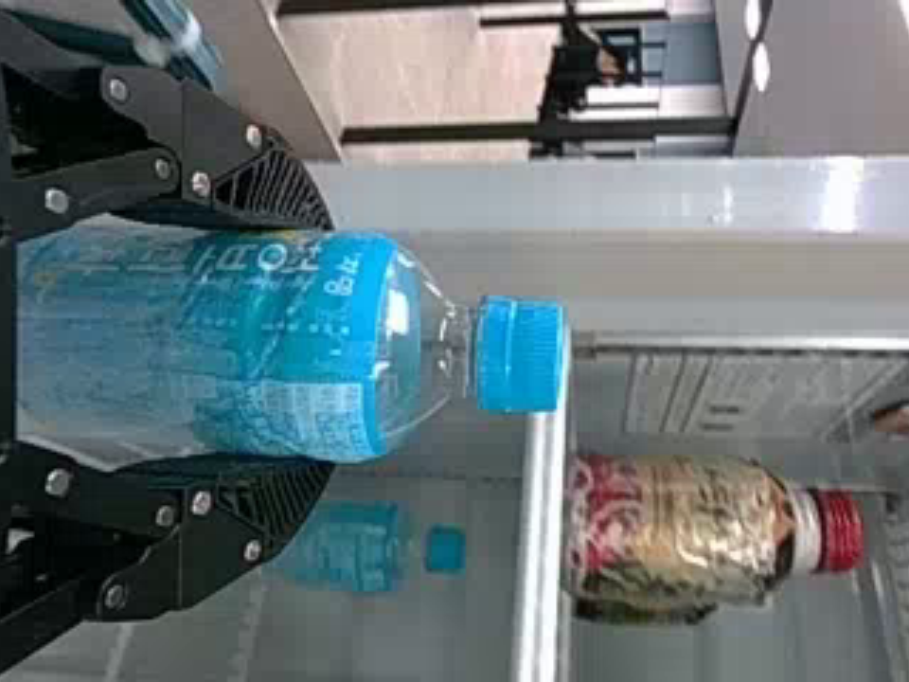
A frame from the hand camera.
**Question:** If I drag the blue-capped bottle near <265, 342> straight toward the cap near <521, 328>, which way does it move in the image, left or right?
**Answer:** right

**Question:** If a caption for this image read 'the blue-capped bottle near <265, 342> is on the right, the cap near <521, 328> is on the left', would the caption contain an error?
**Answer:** yes

